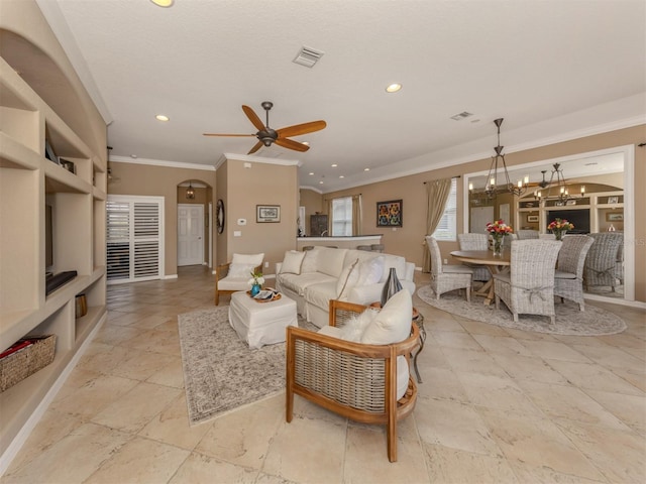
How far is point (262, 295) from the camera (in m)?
2.913
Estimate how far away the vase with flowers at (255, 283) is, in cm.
301.6
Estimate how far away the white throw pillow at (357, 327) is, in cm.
166.7
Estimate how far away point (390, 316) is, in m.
1.391
